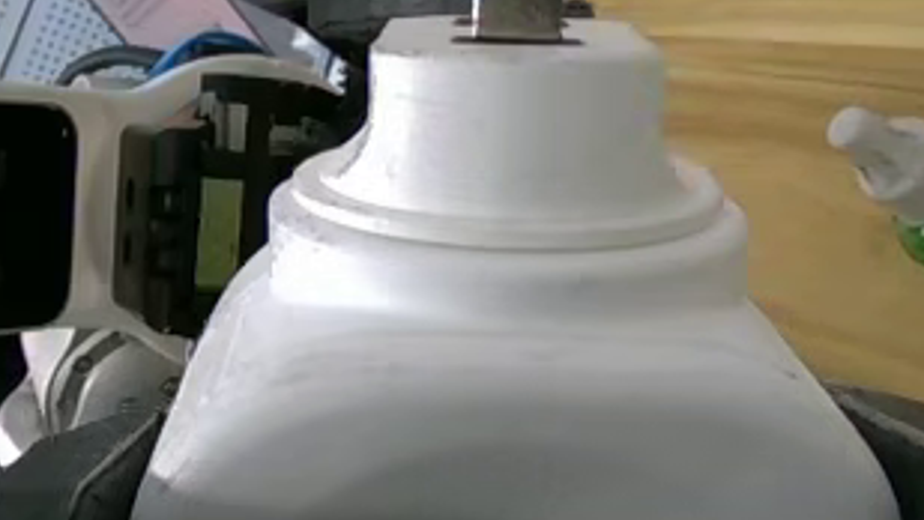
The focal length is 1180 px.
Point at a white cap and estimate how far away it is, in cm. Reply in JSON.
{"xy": [916, 171], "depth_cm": 32.9}
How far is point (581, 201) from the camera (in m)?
0.079
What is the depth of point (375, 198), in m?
0.084
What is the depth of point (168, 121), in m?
0.214
